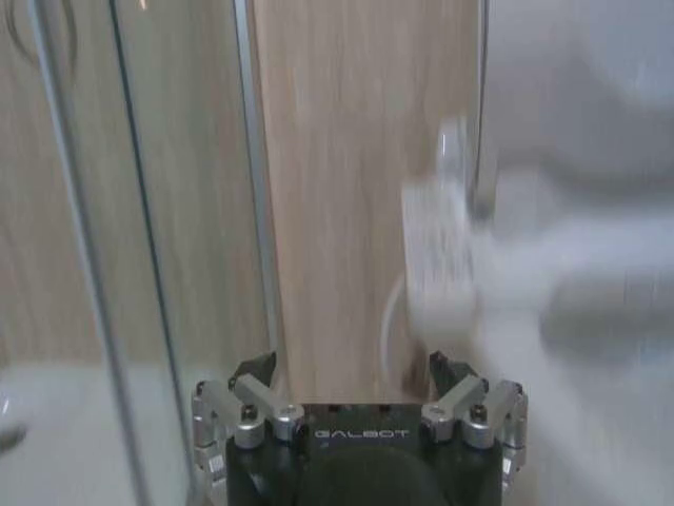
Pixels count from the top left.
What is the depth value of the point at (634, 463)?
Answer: Approx. 0.412 meters
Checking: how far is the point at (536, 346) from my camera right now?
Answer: Approx. 0.409 meters
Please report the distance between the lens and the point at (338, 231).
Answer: Approx. 0.817 meters
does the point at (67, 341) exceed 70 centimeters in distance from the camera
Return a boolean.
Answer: True
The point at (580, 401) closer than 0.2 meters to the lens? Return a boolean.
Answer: False
